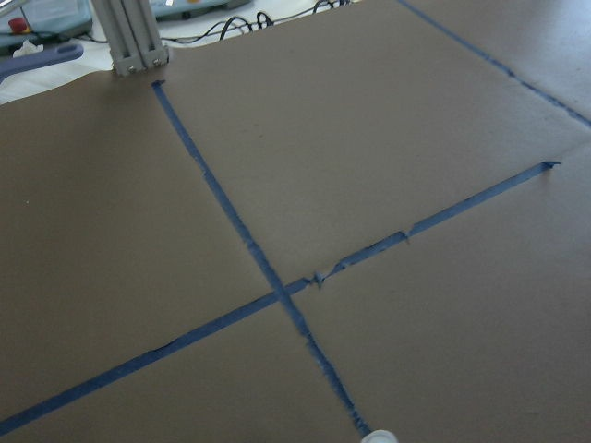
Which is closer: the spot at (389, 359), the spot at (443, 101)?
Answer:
the spot at (389, 359)
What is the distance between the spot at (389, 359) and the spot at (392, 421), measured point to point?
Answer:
4.3 cm
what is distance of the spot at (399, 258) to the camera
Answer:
37.2 cm
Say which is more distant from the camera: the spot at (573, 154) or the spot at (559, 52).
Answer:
the spot at (559, 52)
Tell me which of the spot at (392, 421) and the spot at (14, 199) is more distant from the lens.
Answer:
the spot at (14, 199)
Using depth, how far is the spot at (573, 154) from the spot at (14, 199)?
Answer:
57.2 cm
